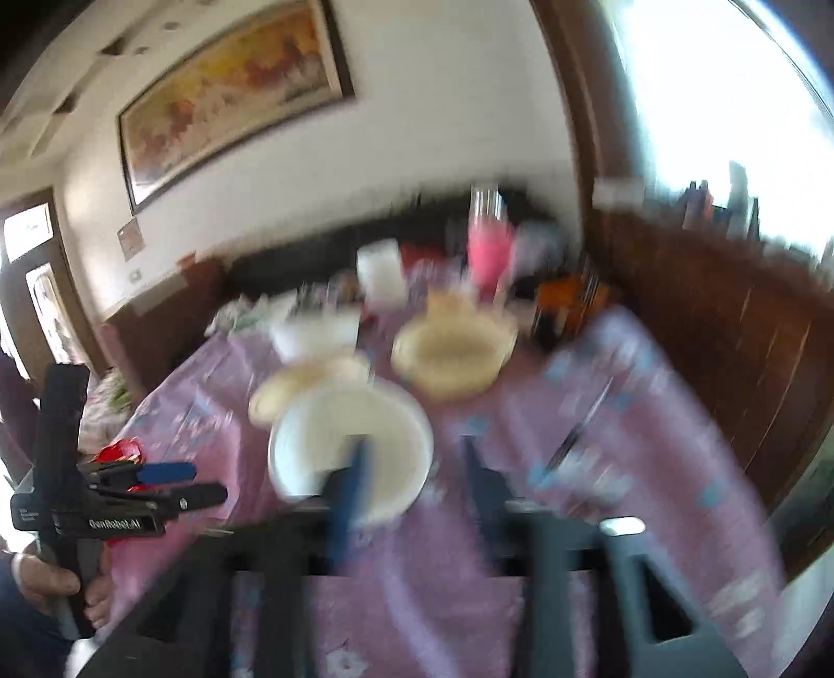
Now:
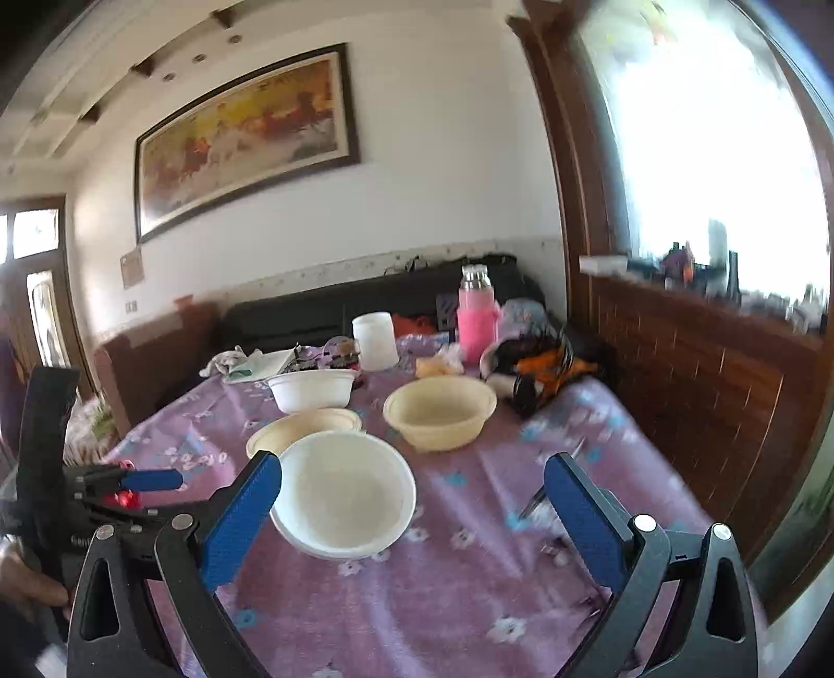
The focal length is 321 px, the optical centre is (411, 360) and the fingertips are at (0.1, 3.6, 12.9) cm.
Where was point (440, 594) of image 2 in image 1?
[459, 565]
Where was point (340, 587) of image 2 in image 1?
[353, 560]
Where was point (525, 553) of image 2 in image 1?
[552, 514]
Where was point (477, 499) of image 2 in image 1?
[498, 449]
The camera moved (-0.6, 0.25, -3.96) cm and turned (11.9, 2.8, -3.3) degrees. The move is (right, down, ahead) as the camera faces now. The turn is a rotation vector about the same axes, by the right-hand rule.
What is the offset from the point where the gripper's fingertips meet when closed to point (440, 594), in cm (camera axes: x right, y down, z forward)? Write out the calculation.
Same point in image 1: (459, 565)
Lens distortion: too large to triangulate
Estimated depth ≈ 20.0 cm
Right of the camera ≈ 2.2 cm
Down from the camera ≈ 18.2 cm
From the fingertips = (right, down, depth) - fingertips = (2.2, 18.2, 20.0) - (0.1, 3.6, 12.9) = (2.1, 14.6, 7.1) cm
Would closing now pinch that exact spot? no
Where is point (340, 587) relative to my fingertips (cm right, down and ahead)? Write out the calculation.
Same point in image 1: (353, 560)
Lens distortion: too large to triangulate
Estimated depth ≈ 21.3 cm
Right of the camera ≈ -5.9 cm
Down from the camera ≈ 18.9 cm
From the fingertips = (right, down, depth) - fingertips = (-5.9, 18.9, 21.3) - (0.1, 3.6, 12.9) = (-6.0, 15.3, 8.4) cm
Would closing now pinch that exact spot? no
